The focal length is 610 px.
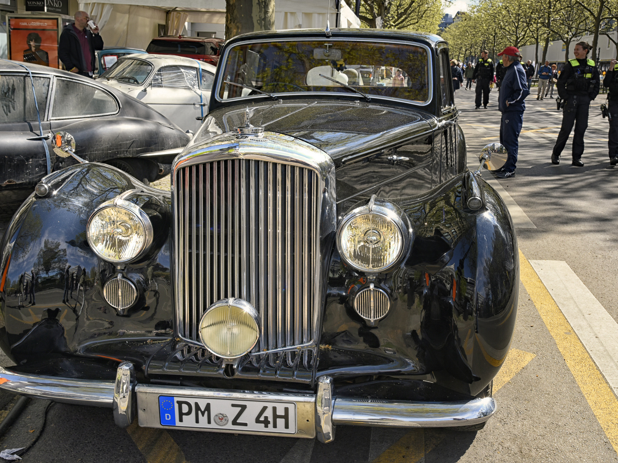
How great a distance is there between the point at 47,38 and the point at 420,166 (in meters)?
12.7

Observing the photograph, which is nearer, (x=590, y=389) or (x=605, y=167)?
(x=590, y=389)

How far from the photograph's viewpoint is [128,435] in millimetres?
2801

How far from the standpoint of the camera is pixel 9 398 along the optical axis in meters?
3.09

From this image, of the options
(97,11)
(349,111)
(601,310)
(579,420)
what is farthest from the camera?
(97,11)

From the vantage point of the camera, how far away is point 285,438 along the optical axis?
282 cm

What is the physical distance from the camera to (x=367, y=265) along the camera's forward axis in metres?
2.35

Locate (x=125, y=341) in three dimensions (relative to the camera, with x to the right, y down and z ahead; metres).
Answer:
(-0.75, 0.45, 2.50)

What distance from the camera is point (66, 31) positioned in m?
9.83

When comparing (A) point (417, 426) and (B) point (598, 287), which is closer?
(A) point (417, 426)

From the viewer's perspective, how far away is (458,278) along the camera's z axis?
7.72ft

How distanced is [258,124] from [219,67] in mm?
1450

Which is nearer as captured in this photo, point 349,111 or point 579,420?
point 579,420

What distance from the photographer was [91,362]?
249cm

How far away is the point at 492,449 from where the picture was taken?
2737 mm

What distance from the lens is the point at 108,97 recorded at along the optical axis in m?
6.36

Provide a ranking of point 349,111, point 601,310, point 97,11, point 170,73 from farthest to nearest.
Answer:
point 97,11
point 170,73
point 601,310
point 349,111

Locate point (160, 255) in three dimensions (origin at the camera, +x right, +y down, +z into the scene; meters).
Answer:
(-0.62, 0.10, 2.54)

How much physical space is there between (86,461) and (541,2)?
148 feet

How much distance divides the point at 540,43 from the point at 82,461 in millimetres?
66245

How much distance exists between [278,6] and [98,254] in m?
12.8

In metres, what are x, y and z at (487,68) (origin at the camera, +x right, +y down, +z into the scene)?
(5.89, -5.38, 20.22)

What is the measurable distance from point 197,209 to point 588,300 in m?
3.31
